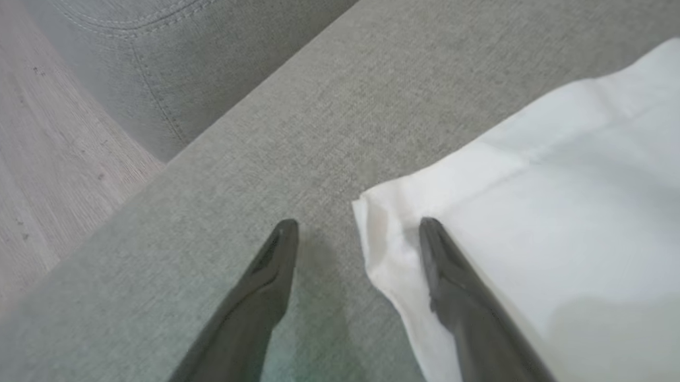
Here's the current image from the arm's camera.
Pixel (137, 159) and pixel (278, 172): which of them is farther from the lens? Return JSON. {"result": "pixel (137, 159)"}
In terms of depth, which comes first from the camera: pixel (200, 292) or pixel (68, 42)? Return JSON. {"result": "pixel (200, 292)"}
Pixel (278, 172) is how far from pixel (214, 0)? Report lengths in centimetres. Return JSON. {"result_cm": 16.6}
